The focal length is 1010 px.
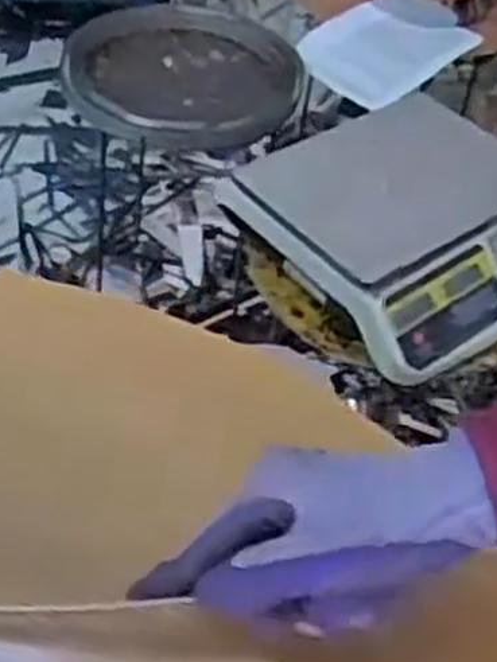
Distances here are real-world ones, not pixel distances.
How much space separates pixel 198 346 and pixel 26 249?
1.299 meters

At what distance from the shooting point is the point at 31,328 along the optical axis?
59.1 cm

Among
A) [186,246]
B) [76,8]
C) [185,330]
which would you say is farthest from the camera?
[76,8]

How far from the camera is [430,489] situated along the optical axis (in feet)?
1.484

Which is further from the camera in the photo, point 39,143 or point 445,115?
point 39,143

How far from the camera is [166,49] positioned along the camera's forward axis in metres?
1.547

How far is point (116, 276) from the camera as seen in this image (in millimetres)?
1833

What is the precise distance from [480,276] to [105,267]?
2.770ft

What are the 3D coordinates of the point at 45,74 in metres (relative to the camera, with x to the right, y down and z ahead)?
(-0.474, -0.597, 2.298)

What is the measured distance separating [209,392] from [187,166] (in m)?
1.446

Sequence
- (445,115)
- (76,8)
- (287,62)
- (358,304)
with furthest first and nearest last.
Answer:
1. (76,8)
2. (287,62)
3. (445,115)
4. (358,304)

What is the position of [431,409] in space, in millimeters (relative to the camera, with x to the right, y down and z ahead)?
(275, 116, 1589)

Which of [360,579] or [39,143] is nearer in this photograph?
[360,579]

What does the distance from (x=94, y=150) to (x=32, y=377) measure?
148.4cm

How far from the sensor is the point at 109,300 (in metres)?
0.620

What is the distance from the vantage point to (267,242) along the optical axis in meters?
1.214

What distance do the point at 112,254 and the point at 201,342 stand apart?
125.0cm

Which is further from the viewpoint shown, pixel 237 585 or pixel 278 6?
pixel 278 6

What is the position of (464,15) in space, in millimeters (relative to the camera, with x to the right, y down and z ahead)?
(383, -558, 1782)

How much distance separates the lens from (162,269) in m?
1.881

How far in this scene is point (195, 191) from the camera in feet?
6.690

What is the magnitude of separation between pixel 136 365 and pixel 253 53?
110.5 centimetres

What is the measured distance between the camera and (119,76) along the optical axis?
1441 millimetres
